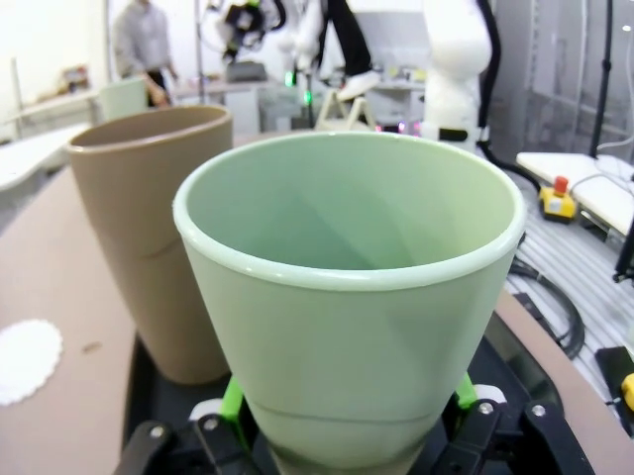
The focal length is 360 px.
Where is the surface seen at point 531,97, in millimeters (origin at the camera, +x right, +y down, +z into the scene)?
(1999, -1381, 2800)

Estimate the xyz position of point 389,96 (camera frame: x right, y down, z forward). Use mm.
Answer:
(439, -918, 2095)

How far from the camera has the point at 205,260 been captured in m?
0.061

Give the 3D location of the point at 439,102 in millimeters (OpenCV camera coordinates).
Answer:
(224, -264, 615)

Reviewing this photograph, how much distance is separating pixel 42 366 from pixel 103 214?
172 millimetres

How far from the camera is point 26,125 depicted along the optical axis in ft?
7.610

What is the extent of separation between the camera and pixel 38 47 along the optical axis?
2661 millimetres

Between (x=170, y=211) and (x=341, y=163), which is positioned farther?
(x=170, y=211)

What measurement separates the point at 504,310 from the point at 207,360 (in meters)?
0.230

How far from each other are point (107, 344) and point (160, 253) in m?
0.142

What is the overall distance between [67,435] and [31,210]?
457 mm

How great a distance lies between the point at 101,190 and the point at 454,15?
0.587m

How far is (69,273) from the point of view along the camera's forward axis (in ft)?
1.020

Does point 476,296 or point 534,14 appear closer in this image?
point 476,296

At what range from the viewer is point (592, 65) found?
201.1 cm

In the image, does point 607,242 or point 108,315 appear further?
point 607,242

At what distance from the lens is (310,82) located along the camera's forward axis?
1.862m

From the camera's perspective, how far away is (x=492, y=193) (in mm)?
84

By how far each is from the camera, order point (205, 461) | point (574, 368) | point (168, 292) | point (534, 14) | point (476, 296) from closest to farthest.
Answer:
point (476, 296), point (205, 461), point (168, 292), point (574, 368), point (534, 14)

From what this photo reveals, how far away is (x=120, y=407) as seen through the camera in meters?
0.192

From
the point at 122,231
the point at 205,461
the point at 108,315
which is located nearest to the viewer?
the point at 205,461

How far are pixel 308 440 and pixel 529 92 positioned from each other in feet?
12.020

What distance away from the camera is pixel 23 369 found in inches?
7.92
